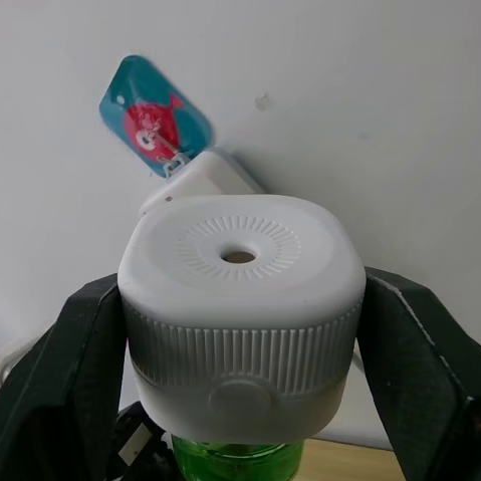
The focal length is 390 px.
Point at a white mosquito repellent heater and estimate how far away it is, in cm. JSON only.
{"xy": [241, 286], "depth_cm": 7.9}
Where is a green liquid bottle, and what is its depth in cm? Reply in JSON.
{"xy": [203, 462], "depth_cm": 10.1}
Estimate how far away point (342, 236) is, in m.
0.096
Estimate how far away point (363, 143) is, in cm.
20.5
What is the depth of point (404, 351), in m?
0.072
